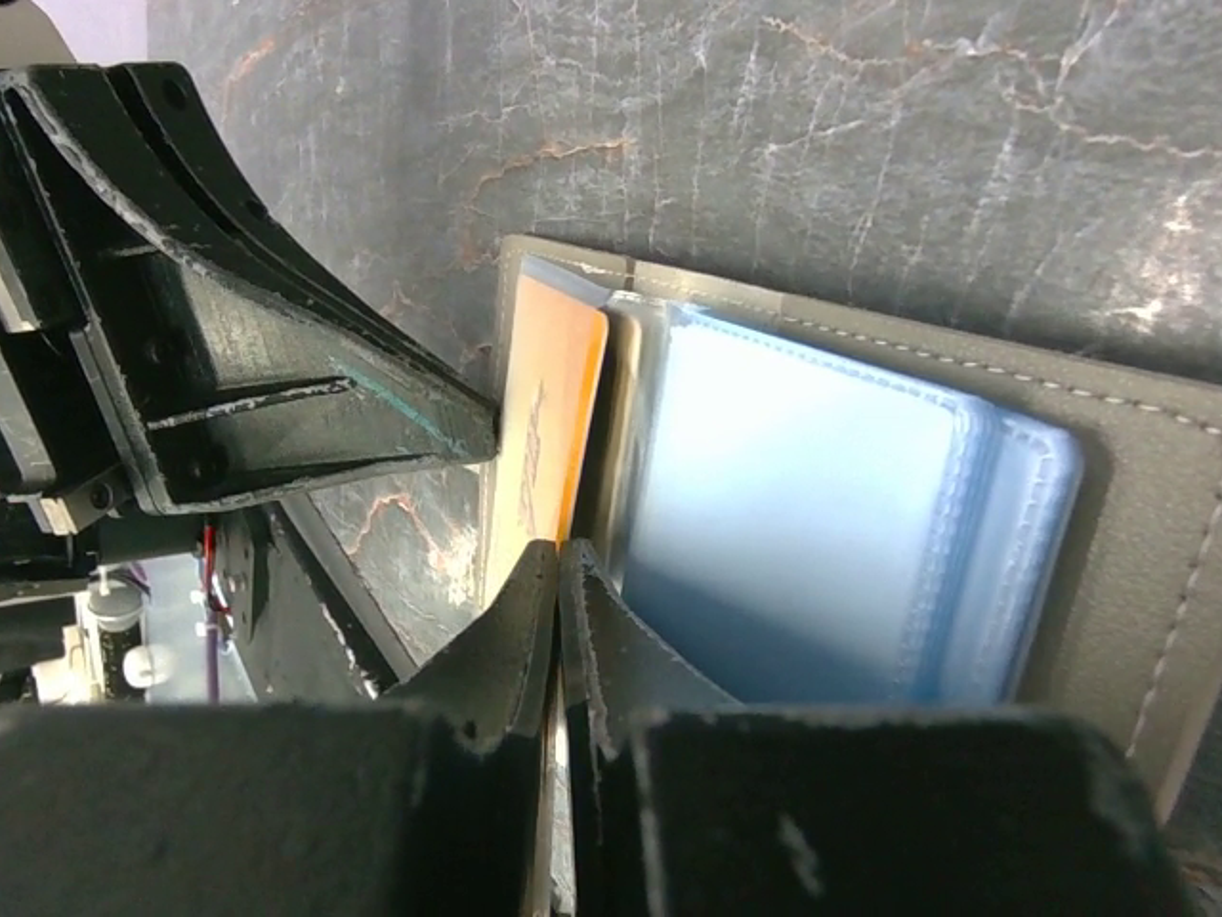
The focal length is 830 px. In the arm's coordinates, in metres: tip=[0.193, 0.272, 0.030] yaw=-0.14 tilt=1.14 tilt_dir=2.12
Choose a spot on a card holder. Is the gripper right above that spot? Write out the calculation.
Card holder: pixel (1175, 554)
Spot straight below the gripper: (658, 540)
Gap right in the picture ≈ 0.088 m
Gap up in the picture ≈ 0.013 m
Picture right, in the arm's axes = (cos(yaw), sin(yaw)) = (cos(-0.14), sin(-0.14)) = (0.990, -0.140)
Picture up, in the arm's axes = (-sin(yaw), cos(yaw)) = (0.140, 0.990)
Move = gap right × picture right + gap up × picture up = 0.088 × (0.990, -0.140) + 0.013 × (0.140, 0.990) = (0.089, 0.001) m
Target = tip + move = (0.193, 0.272) + (0.089, 0.001) = (0.282, 0.273) m
Length of the move = √(0.089² + 0.001²) = 0.089 m
Lined up (within 0.02 m)? 0.089 ≥ 0.02, so no
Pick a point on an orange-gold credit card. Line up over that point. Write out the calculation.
Orange-gold credit card: pixel (548, 413)
Spot straight below the gripper: (658, 540)
Gap right in the picture ≈ -0.021 m
Gap up in the picture ≈ 0.024 m
Picture right, in the arm's axes = (cos(yaw), sin(yaw)) = (cos(-0.14), sin(-0.14)) = (0.990, -0.140)
Picture up, in the arm's axes = (-sin(yaw), cos(yaw)) = (0.140, 0.990)
Move = gap right × picture right + gap up × picture up = -0.021 × (0.990, -0.140) + 0.024 × (0.140, 0.990) = (-0.017, 0.027) m
Target = tip + move = (0.193, 0.272) + (-0.017, 0.027) = (0.176, 0.299) m
Length of the move = √((-0.017)² + 0.027²) = 0.032 m
Lined up before moving (within 0.02 m)? 0.032 ≥ 0.02, so no
